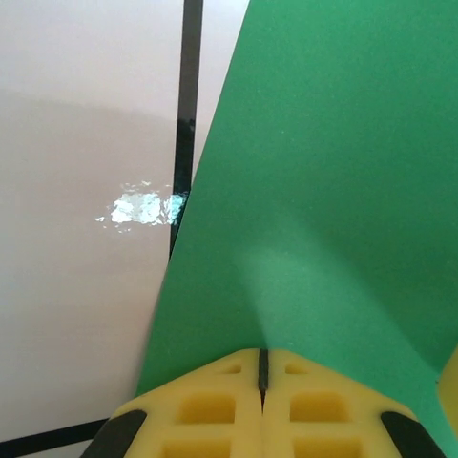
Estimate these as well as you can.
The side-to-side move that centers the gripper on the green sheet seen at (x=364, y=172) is 0.025 metres right.
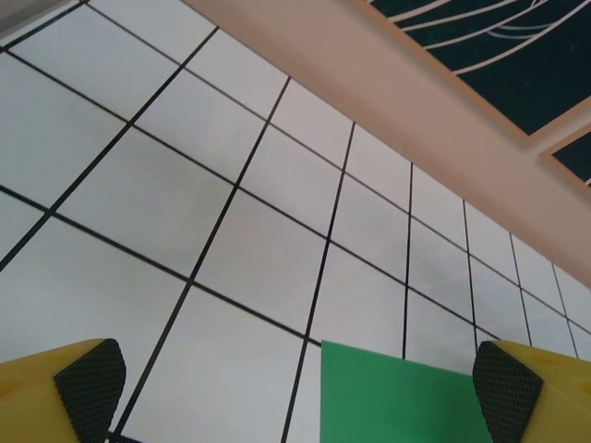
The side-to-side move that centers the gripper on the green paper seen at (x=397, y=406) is 0.083 metres right.
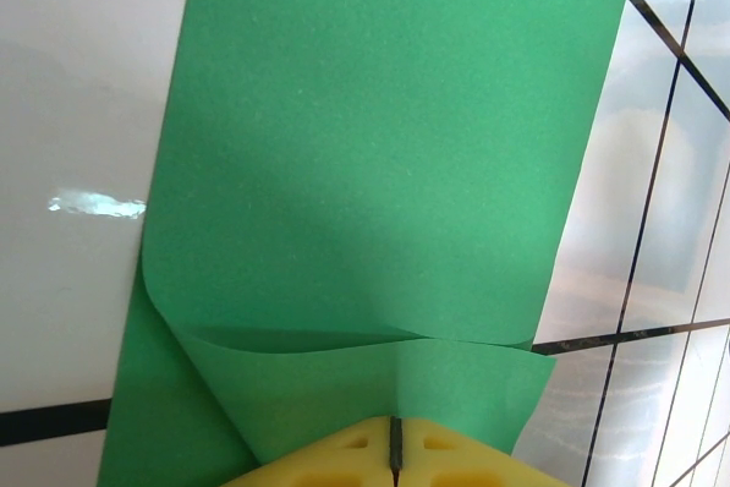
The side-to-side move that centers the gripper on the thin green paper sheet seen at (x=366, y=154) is 0.005 metres left.
